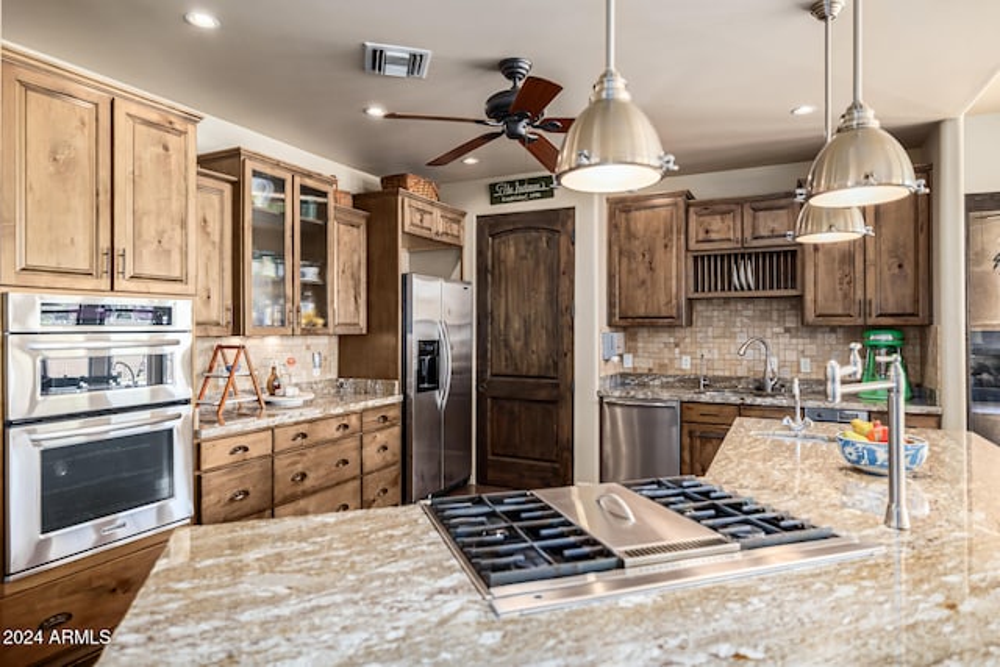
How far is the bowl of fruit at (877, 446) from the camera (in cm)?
197.4
